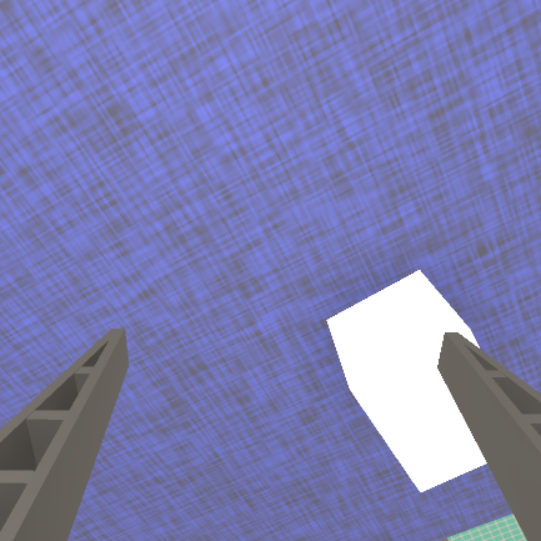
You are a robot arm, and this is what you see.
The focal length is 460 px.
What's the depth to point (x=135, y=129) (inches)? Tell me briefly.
Looks like 8.4 inches.

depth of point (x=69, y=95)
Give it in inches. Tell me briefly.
Around 8.1 inches.

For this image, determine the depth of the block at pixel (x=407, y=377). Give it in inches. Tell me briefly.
About 8.2 inches.

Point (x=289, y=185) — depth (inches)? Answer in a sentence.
It's 9.0 inches away.

